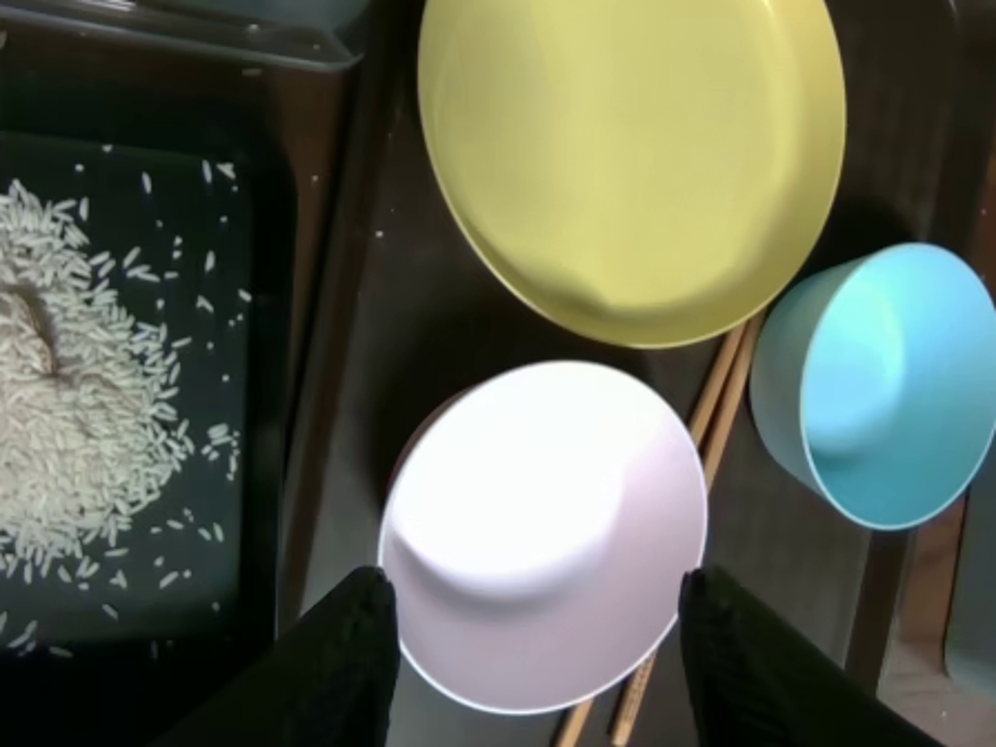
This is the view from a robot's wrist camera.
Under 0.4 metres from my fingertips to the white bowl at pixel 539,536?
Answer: Yes.
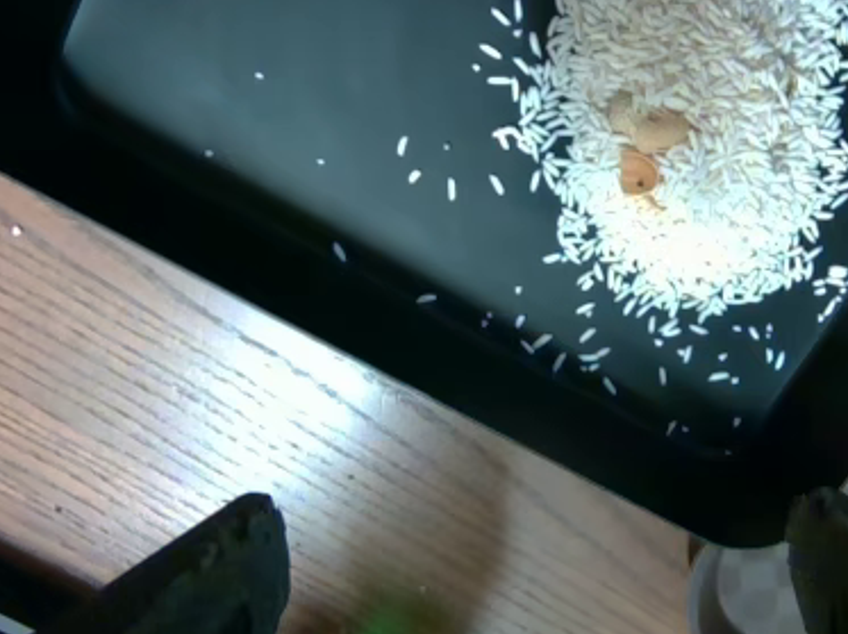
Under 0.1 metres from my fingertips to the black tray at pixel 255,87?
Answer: No.
